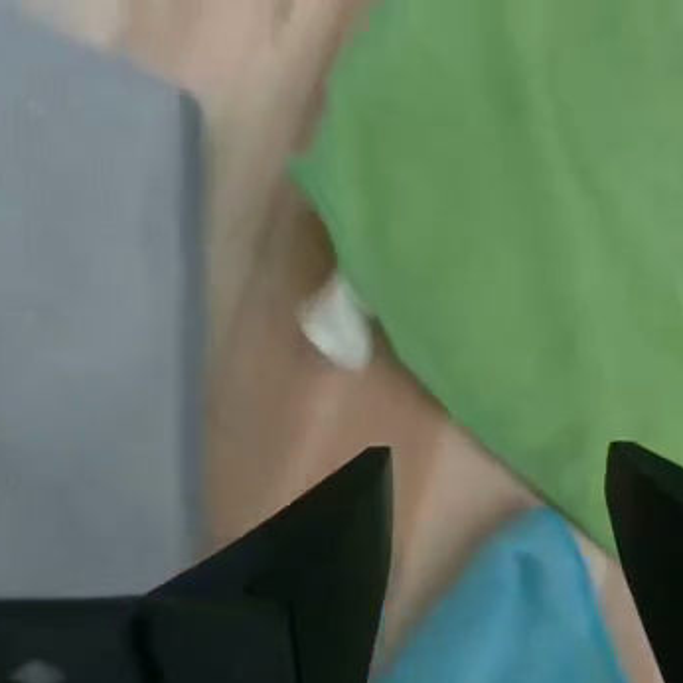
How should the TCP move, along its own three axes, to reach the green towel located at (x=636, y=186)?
68 millimetres right, 35 millimetres up, 165 millimetres forward

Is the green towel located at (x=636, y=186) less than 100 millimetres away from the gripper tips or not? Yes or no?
No

